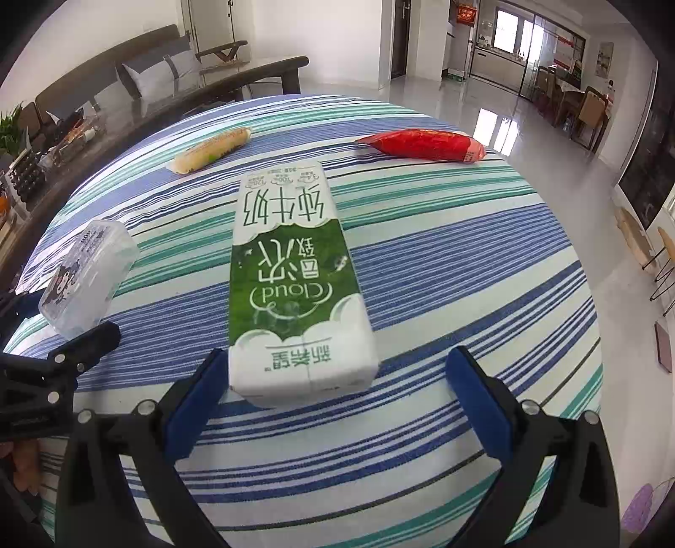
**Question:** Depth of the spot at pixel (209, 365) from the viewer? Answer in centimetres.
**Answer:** 9.1

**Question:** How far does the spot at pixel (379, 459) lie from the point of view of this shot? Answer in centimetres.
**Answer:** 8.6

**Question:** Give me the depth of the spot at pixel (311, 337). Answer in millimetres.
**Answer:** 77

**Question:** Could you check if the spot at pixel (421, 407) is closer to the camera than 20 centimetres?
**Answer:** yep

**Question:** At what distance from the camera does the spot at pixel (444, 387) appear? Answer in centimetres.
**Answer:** 10.3

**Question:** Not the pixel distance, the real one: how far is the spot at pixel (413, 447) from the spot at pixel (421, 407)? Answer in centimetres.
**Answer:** 1.8

